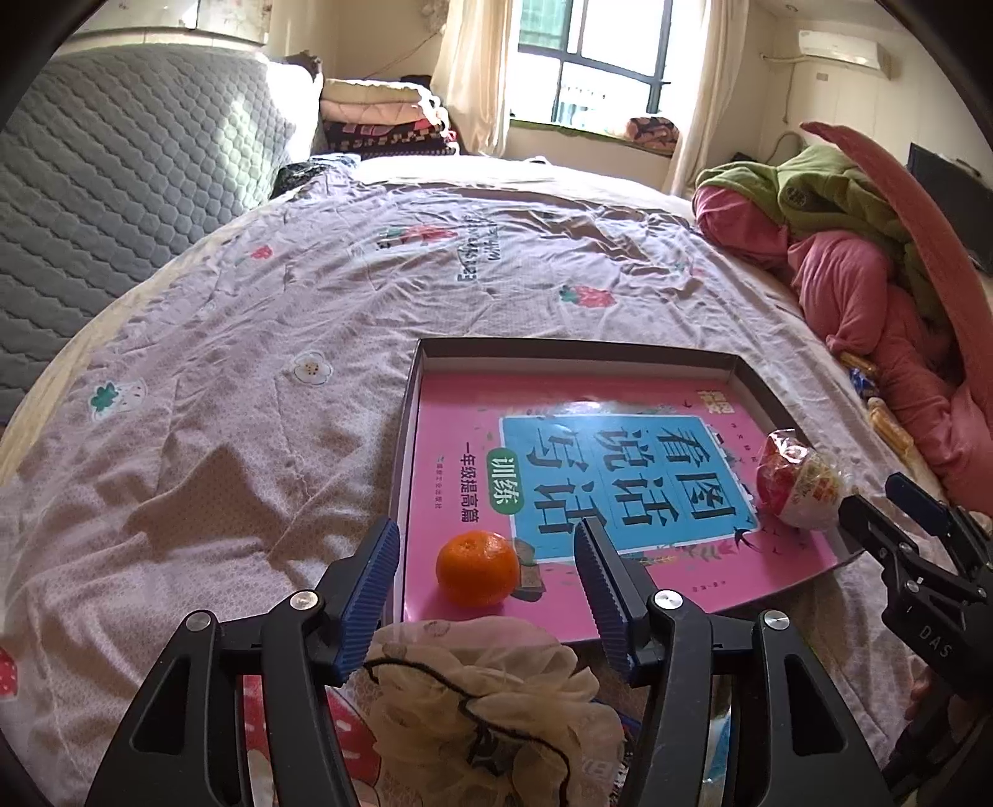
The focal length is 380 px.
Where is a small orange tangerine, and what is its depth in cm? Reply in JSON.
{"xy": [477, 570], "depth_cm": 15.7}
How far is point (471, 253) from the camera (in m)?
0.48
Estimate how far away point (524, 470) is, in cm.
23.7
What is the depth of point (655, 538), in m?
0.20
